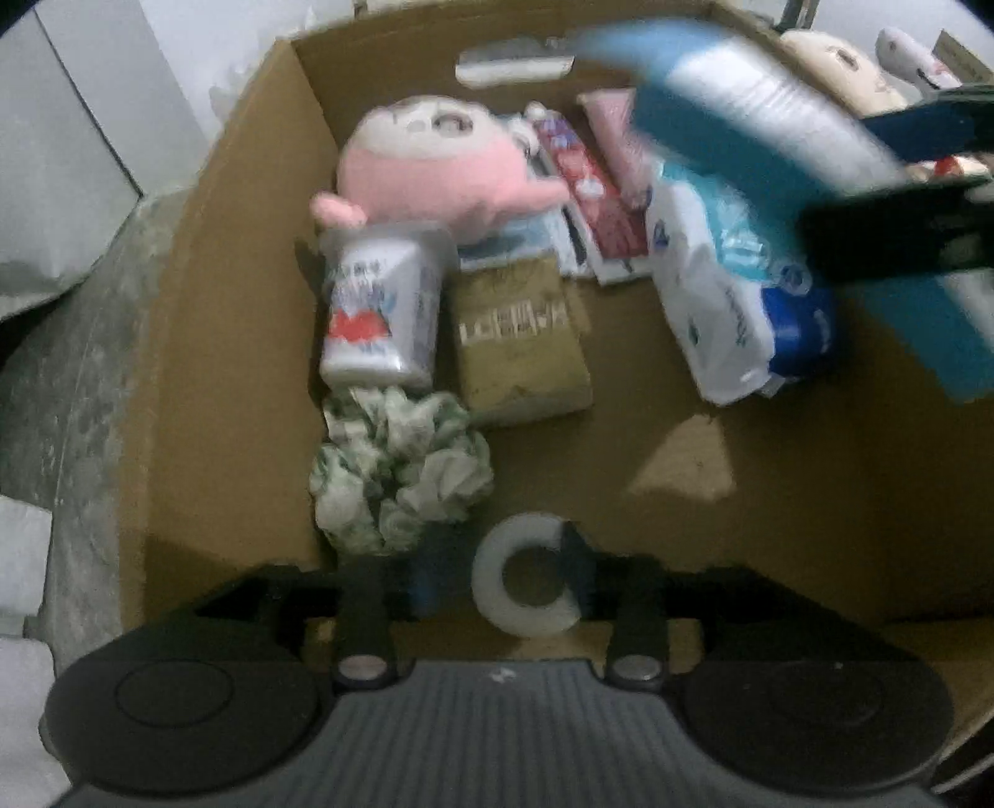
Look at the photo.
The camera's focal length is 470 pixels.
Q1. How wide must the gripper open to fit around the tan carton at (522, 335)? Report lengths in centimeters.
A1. 5.3 cm

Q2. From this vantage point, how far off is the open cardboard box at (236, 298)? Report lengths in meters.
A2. 0.144 m

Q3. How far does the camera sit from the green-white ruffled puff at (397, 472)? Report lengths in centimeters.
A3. 17.1 cm

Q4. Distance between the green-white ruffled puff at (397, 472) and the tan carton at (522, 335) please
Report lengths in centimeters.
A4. 7.5 cm

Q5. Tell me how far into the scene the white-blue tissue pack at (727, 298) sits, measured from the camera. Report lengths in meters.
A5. 0.167 m

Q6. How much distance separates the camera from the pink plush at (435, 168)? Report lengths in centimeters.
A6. 18.6 cm

